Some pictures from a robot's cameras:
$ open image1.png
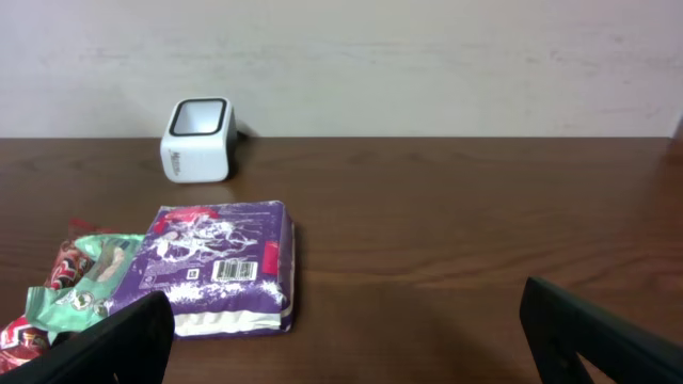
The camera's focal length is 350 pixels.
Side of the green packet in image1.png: left.
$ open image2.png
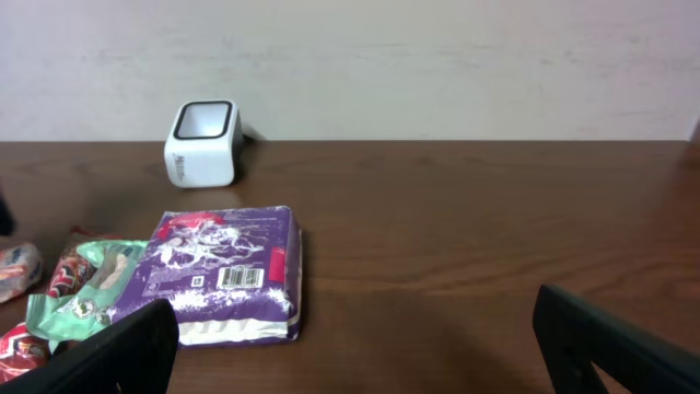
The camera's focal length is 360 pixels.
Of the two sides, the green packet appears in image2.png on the left.
